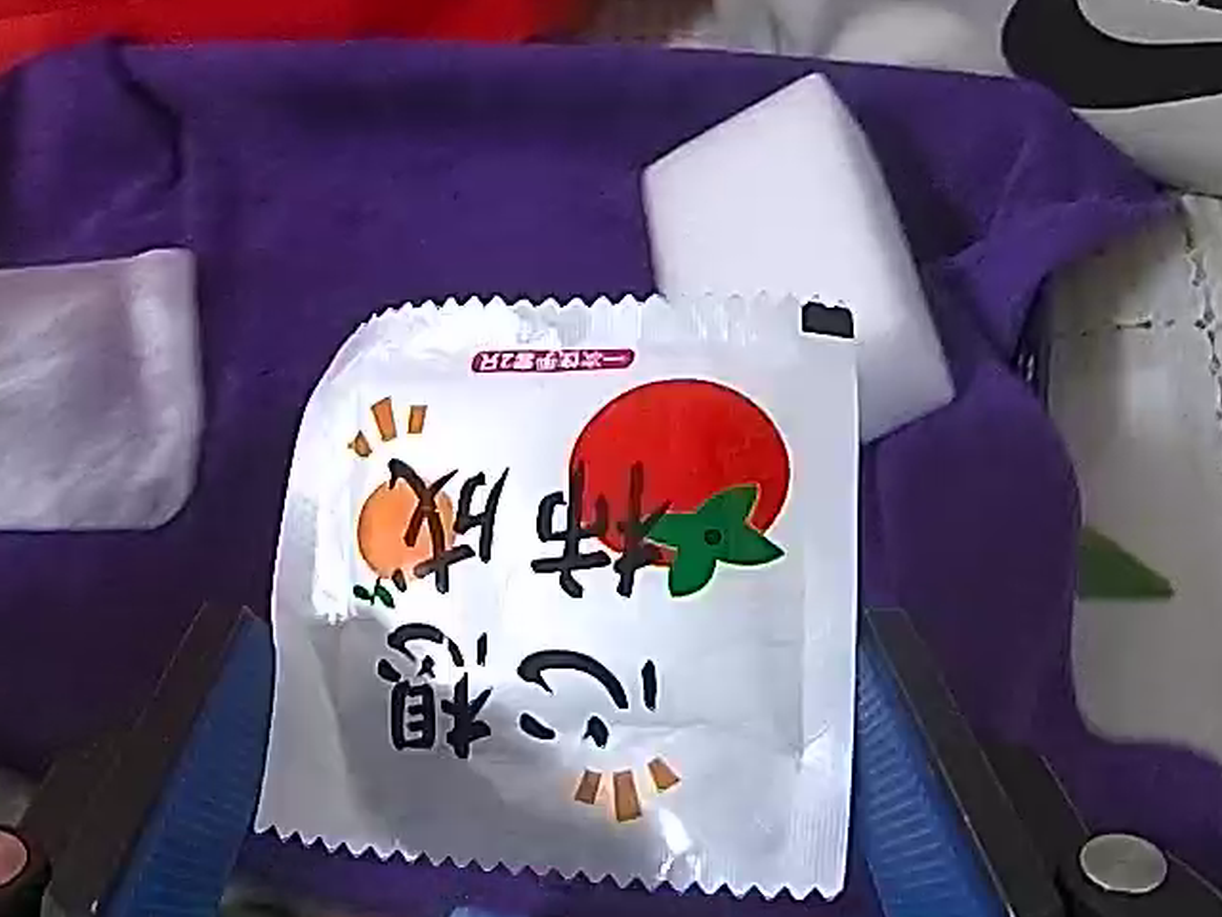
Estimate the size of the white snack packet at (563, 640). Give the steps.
True span ≈ 6.0 cm
Opposite edges: (549, 871), (586, 303)
Span in the image = √((586 − 549)² + (871 − 303)²) = 569 px
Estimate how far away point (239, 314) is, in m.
0.315
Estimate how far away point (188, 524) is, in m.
0.272
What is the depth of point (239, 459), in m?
0.282
